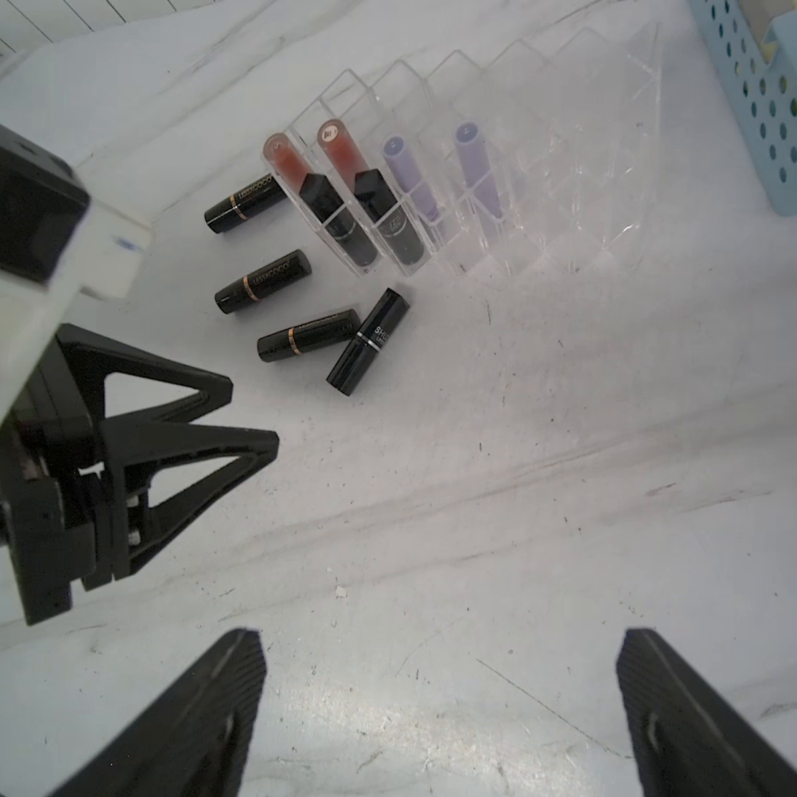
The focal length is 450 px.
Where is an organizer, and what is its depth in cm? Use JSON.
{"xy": [566, 114], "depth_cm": 32.9}
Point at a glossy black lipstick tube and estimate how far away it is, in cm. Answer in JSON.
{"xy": [388, 311], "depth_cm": 31.8}
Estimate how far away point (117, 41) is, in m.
0.527
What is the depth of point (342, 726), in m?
0.277
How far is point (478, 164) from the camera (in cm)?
25.7
